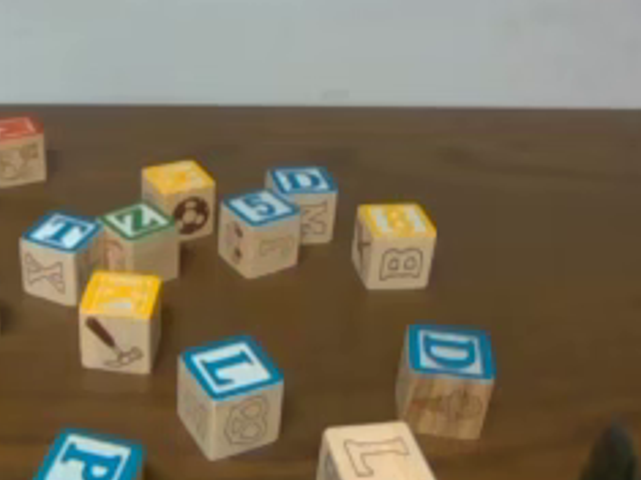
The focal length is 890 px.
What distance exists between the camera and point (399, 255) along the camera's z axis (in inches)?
17.22

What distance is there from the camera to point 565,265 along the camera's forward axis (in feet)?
1.592

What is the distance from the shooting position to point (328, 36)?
61.6cm

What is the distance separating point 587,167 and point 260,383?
331mm

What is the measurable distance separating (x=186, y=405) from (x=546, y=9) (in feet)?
1.358

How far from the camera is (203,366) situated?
33.1cm

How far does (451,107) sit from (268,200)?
0.249 metres

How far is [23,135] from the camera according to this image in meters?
0.491

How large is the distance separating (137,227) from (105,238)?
0.017m

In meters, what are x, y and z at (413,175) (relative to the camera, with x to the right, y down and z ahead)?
(0.052, -0.038, 0.557)

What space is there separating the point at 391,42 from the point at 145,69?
0.550 feet

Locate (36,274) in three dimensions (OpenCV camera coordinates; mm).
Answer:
(-133, 16, 402)

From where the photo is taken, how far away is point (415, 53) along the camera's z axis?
0.633 metres

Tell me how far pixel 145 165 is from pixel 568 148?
0.884 ft

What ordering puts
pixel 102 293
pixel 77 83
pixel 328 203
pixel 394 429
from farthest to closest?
pixel 77 83 → pixel 328 203 → pixel 102 293 → pixel 394 429

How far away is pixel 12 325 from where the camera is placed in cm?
38.8

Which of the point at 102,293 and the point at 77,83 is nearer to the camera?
the point at 102,293

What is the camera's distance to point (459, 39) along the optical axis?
0.633 m

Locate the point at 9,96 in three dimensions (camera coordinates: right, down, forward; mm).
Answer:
(-218, -102, 598)

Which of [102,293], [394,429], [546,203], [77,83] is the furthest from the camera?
[77,83]

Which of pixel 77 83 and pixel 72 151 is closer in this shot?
pixel 72 151

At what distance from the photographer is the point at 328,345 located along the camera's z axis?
404mm

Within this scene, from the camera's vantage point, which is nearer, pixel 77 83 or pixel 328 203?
pixel 328 203
